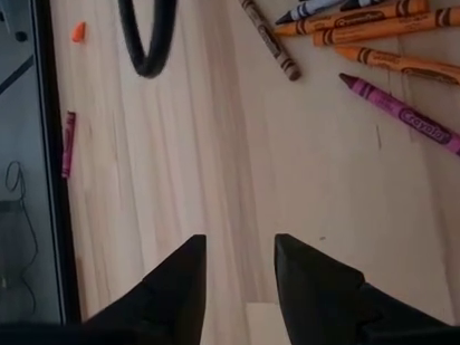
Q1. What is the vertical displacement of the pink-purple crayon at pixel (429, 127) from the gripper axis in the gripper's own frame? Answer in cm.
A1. up by 2 cm

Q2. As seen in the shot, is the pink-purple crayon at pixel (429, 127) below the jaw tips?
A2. no

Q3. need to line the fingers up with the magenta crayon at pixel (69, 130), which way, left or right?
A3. left

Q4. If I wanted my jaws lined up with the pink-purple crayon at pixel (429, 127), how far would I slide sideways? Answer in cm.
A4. right by 10 cm

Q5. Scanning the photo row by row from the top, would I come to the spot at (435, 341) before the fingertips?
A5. no

